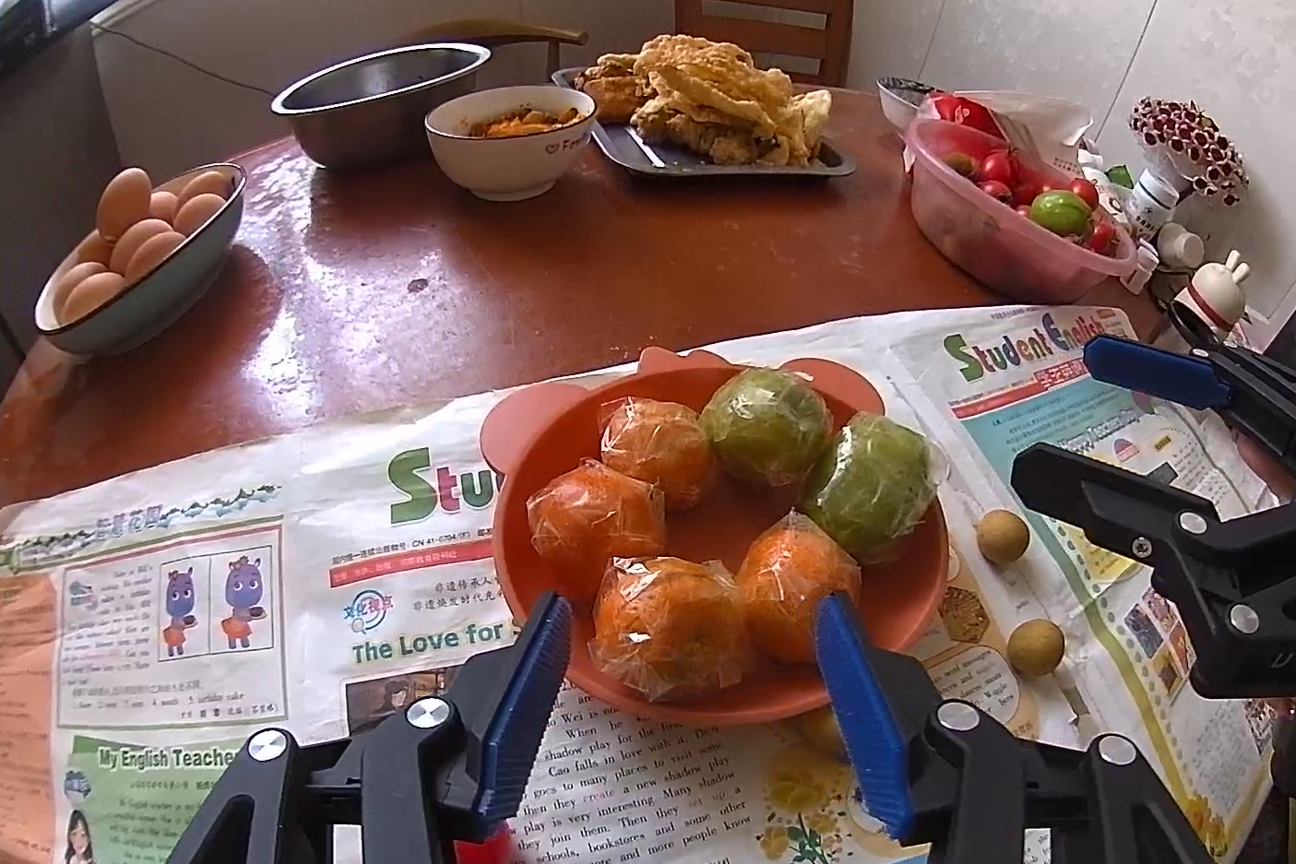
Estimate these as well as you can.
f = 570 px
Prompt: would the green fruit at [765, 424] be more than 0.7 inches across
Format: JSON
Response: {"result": true}

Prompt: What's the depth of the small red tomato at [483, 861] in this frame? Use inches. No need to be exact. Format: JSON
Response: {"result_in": 5}

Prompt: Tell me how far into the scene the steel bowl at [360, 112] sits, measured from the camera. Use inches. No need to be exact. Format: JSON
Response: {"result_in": 11}

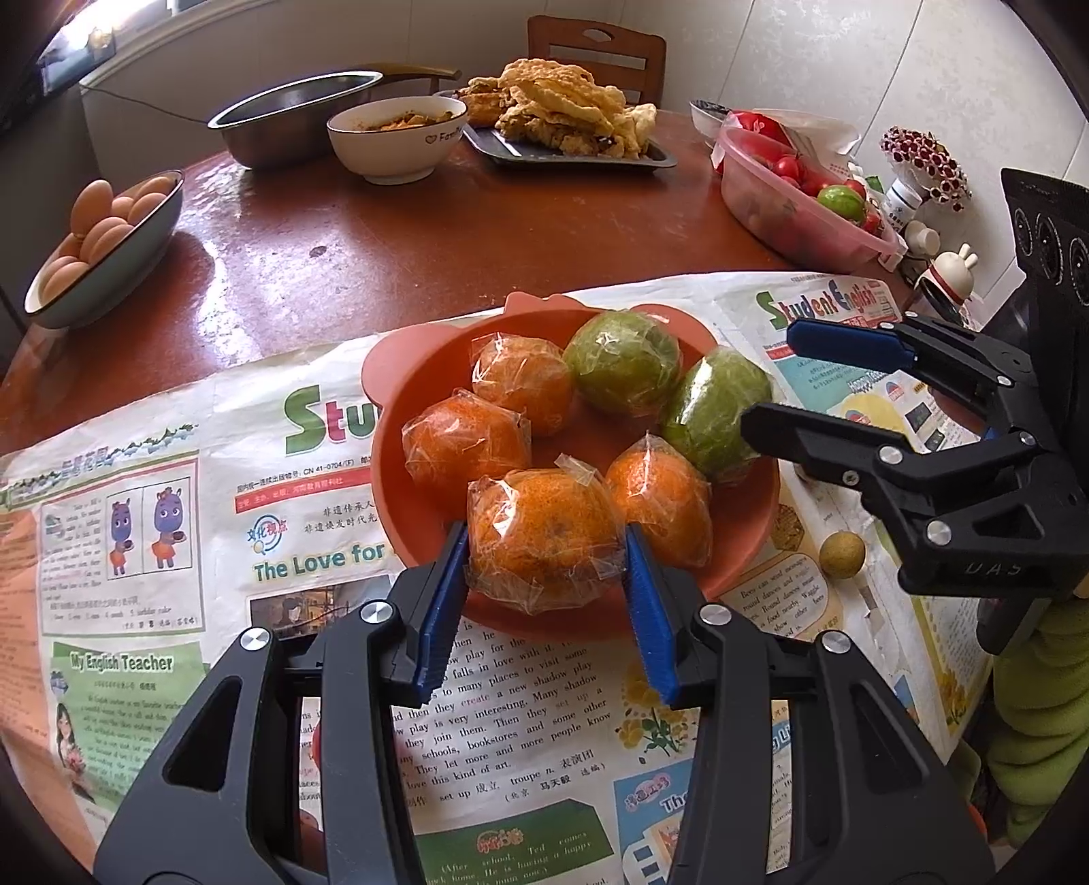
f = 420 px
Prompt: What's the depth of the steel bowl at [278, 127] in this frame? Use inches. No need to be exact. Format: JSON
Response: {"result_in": 9}

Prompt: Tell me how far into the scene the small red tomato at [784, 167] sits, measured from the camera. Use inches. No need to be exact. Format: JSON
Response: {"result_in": 13}

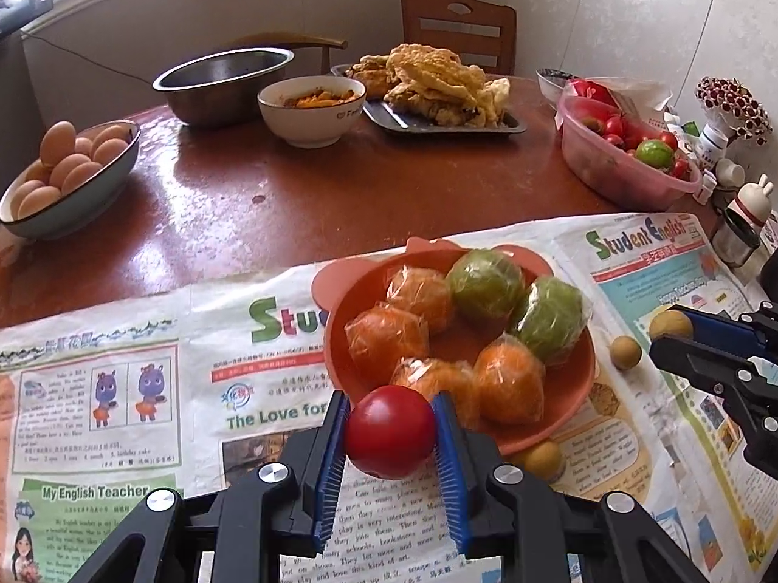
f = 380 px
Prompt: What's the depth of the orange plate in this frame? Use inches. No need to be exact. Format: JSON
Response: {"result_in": 8}

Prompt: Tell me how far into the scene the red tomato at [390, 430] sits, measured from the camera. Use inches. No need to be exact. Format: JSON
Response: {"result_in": 4}

